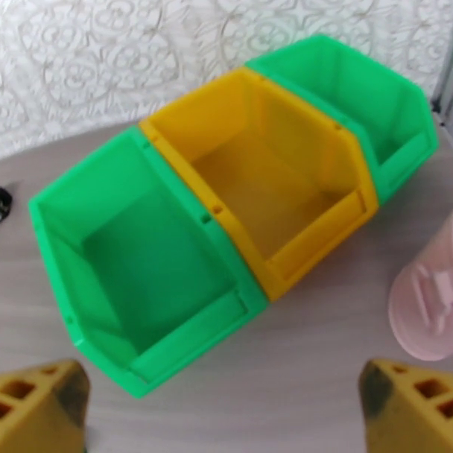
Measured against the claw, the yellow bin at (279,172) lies right.
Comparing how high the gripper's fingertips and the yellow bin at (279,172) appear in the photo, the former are lower.
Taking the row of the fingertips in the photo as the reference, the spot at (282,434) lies below it.
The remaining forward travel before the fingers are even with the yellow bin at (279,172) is 9.2 in.
